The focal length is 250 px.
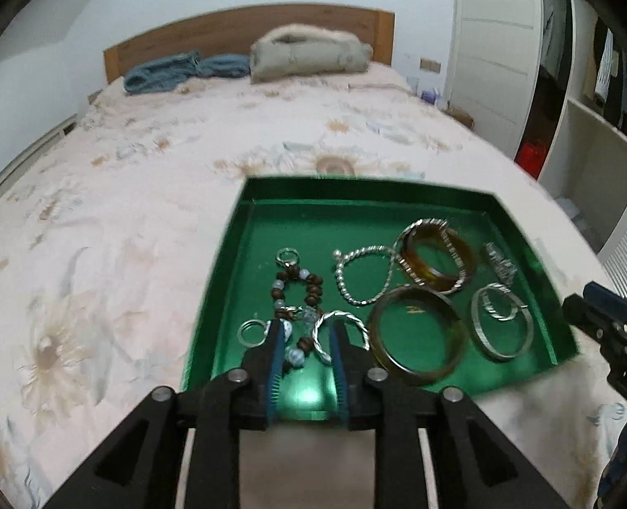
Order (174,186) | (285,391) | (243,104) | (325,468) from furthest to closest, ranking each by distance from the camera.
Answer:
(243,104)
(174,186)
(285,391)
(325,468)

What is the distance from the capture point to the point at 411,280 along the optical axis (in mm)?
199

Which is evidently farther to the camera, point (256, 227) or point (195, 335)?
point (256, 227)

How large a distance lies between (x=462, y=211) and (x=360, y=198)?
13.1cm

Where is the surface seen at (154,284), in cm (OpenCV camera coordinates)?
(-13.6, 2.5, 18.5)

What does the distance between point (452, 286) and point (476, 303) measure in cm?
3.1

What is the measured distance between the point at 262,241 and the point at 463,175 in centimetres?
33.7

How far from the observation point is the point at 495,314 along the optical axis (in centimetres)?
17.4

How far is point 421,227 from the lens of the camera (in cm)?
22.8

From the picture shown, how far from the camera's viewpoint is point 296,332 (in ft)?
0.547

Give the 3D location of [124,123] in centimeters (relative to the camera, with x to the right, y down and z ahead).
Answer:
(-71.2, -50.7, 66.7)

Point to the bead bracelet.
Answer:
[296,287]

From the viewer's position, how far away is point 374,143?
40.5 cm

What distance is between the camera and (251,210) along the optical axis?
0.841ft

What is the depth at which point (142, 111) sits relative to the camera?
77.3cm

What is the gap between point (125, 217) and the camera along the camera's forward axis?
0.822 ft

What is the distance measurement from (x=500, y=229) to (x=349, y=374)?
0.276 metres

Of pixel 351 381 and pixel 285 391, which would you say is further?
pixel 285 391
